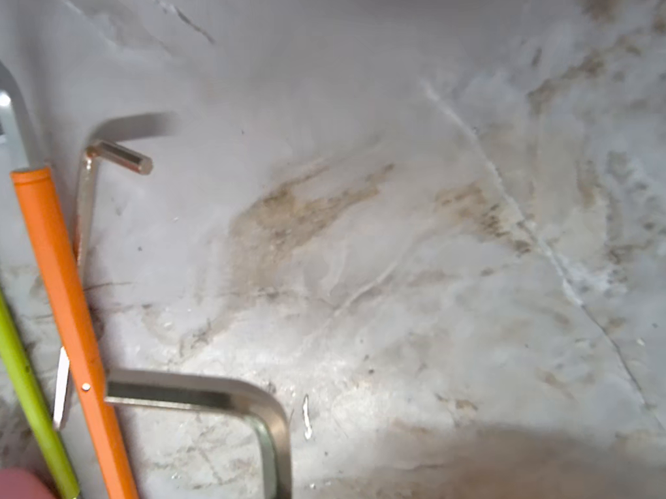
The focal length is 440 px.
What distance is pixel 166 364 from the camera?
6.41 inches

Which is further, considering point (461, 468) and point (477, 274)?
point (461, 468)

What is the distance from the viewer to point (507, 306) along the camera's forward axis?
0.159 metres

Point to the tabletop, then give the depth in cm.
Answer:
(547,182), 14.8 cm

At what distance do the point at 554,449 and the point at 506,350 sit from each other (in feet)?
0.154

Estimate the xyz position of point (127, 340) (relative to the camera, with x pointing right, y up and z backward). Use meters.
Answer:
(-0.080, -0.033, -0.160)

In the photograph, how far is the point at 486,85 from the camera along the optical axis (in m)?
0.140

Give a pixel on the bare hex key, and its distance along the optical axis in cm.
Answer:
(269, 447), 8.1 cm

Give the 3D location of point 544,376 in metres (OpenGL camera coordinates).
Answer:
(0.076, -0.044, -0.166)

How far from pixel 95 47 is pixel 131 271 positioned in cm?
6.7

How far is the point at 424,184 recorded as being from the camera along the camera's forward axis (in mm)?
147

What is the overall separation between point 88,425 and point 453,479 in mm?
148

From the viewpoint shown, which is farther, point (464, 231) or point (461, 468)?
point (461, 468)

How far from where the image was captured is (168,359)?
0.162 meters

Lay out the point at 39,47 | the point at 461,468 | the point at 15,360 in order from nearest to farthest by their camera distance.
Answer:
the point at 39,47
the point at 15,360
the point at 461,468

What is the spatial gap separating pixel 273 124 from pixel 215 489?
0.471 ft

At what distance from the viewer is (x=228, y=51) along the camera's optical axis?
135 mm

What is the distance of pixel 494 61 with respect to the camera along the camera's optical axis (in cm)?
13.8

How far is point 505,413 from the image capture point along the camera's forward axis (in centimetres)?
17.0
